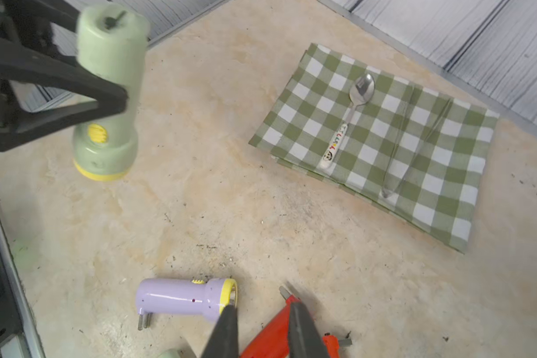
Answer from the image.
> In which lateral direction, left or right, does the cloth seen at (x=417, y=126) sit relative to the gripper?
right
> Is the spoon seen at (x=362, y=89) to your left, gripper-wise? Write 1 for yes and 0 for no.
0
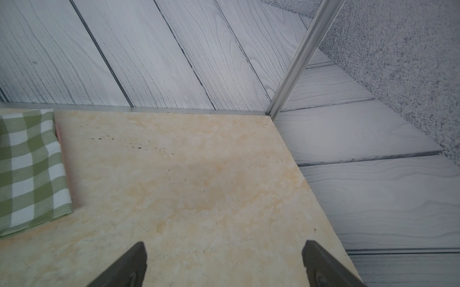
> In which lateral direction, left or right, does the cloth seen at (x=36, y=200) sit relative to the gripper?
left
